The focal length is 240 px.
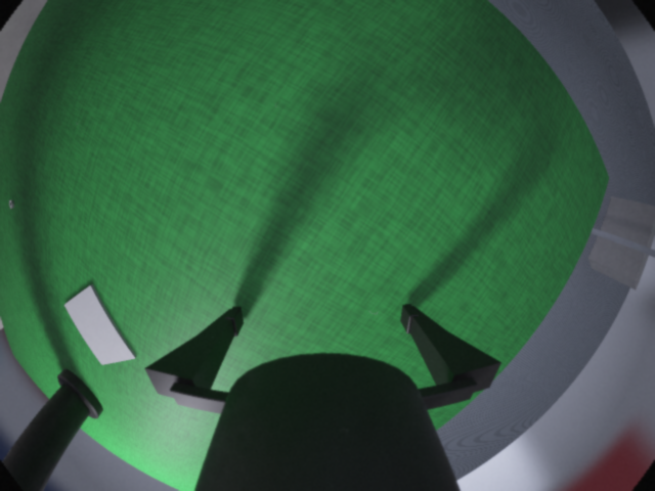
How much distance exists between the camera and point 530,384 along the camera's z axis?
158.6cm

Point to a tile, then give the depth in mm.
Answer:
(98, 327), 147 mm

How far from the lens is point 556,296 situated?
0.16 metres

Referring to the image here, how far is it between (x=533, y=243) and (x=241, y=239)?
21.6cm

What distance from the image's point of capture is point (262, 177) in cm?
12.7

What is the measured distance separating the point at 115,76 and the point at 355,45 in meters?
0.17

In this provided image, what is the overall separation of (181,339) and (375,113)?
204mm

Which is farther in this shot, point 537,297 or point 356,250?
point 537,297

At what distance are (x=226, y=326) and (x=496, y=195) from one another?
0.619 feet

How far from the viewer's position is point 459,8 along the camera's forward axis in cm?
9.6

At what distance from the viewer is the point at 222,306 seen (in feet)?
0.48

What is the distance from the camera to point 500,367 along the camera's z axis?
182 millimetres

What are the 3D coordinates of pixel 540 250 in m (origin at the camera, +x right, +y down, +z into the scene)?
(0.178, 0.004, 0.148)

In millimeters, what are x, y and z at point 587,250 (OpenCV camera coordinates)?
(2203, 39, 1203)

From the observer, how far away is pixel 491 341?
16.9 centimetres

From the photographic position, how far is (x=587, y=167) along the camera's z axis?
12.9 cm
